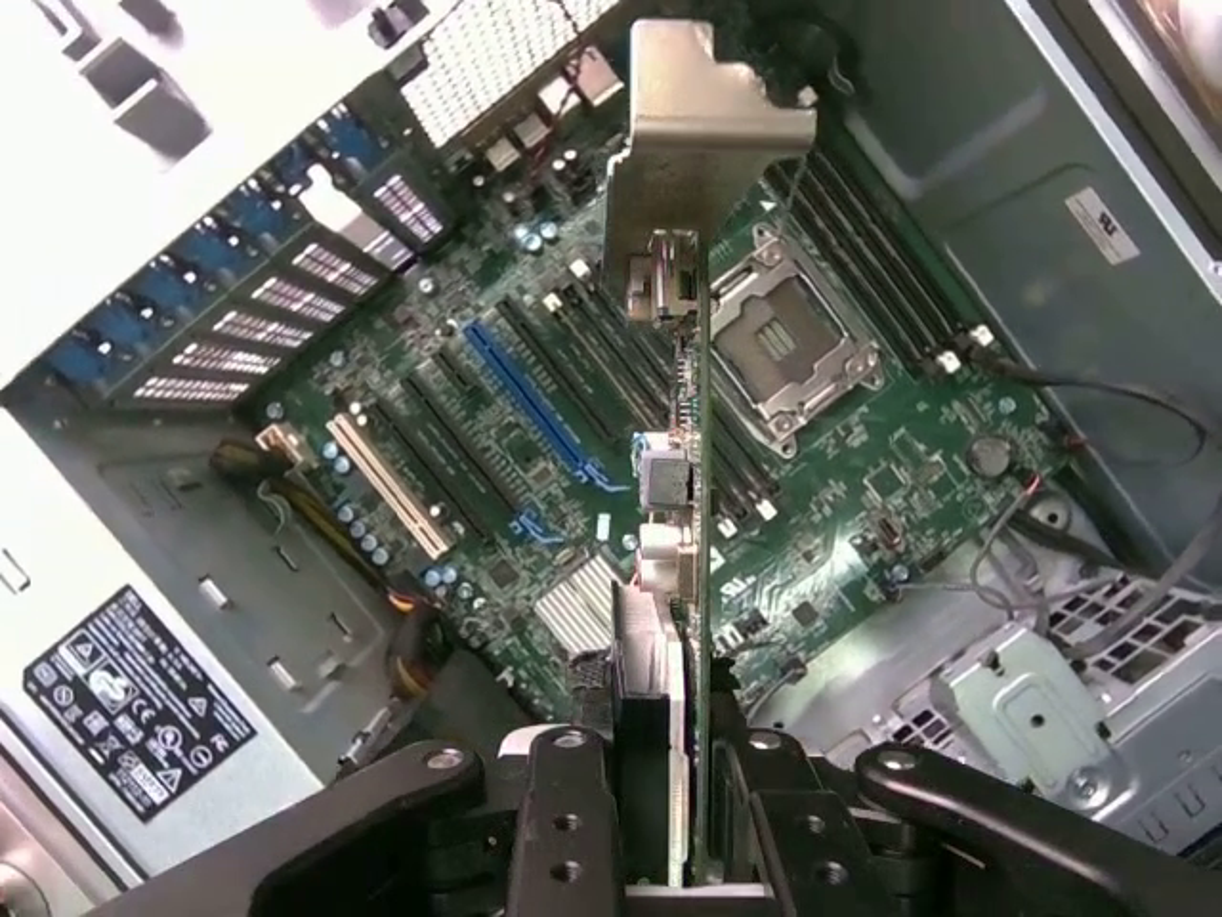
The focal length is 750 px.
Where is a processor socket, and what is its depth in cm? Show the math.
Position in the image: (795, 348)
Edge pixels: (723, 275), (830, 404)
Size in pixels = √((830 - 723)² + (404 - 275)²) = 168 px
True size ≈ 8.4 cm
Depth = focal length × true size / size in pixels = 750 × 8.4 / 168 = 37.5 cm
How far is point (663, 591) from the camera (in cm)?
14.9
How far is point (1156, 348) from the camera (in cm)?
28.7
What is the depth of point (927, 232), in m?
0.373
